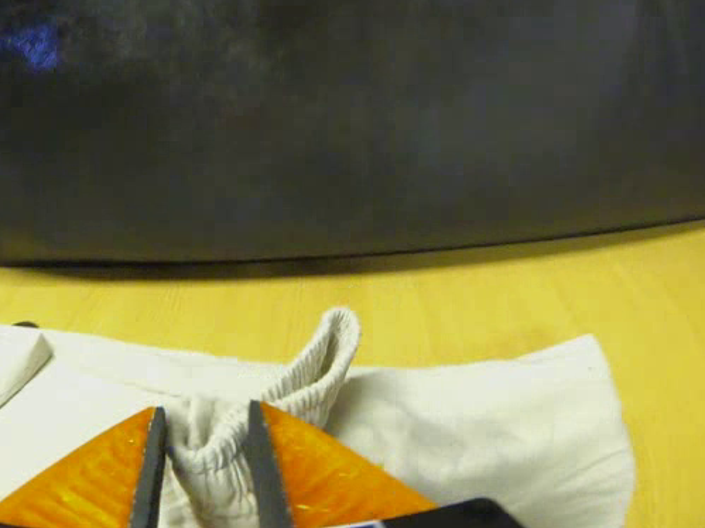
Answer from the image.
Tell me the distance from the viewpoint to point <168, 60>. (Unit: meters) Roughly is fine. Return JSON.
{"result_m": 0.29}
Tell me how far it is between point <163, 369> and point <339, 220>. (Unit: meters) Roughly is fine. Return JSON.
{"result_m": 0.22}
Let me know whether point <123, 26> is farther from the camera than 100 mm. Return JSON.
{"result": true}
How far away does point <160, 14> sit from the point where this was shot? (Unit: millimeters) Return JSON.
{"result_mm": 262}
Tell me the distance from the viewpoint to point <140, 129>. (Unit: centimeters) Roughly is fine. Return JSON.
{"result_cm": 33}
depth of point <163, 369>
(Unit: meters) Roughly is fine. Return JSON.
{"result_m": 0.35}
